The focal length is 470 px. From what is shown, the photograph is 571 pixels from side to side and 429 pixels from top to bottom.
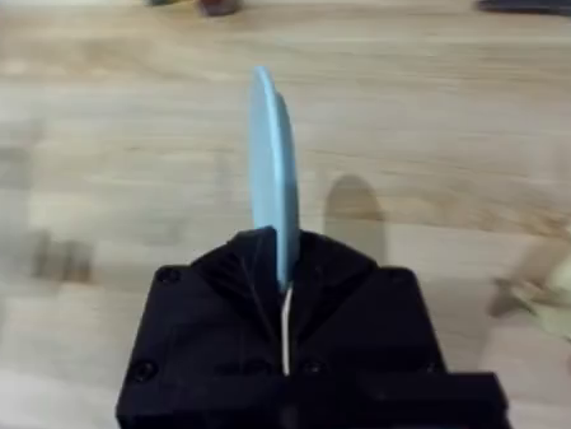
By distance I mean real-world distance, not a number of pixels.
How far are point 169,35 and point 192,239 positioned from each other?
0.238 meters

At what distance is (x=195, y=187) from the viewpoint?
470 millimetres

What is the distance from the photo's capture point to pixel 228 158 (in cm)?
47.1

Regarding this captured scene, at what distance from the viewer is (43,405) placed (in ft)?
1.472

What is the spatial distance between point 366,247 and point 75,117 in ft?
1.151

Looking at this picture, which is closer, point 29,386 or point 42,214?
point 29,386

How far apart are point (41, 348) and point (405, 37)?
18.79 inches

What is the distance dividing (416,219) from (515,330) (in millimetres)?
121

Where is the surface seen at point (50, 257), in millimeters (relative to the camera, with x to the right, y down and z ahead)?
(-246, 45, 483)

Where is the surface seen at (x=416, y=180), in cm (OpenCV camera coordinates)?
(12.1, -3.2, 43.0)

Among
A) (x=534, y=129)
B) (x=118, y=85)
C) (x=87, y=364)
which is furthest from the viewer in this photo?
(x=118, y=85)

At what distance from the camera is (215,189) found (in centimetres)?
46.6

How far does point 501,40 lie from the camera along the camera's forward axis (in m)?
0.443

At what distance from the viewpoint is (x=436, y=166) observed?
42.9 cm

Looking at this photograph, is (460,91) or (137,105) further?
(137,105)

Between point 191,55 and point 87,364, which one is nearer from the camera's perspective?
point 87,364

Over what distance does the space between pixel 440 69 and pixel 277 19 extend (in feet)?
0.585

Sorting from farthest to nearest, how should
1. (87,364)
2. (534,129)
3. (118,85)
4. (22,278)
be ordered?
(118,85), (22,278), (87,364), (534,129)

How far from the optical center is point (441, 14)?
1.511ft

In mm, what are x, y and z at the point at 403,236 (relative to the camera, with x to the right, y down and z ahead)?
(107, 19, 422)

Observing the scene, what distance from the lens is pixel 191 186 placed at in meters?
0.472

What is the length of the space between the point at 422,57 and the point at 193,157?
249 mm

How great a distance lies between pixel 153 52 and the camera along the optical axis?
51.6 centimetres
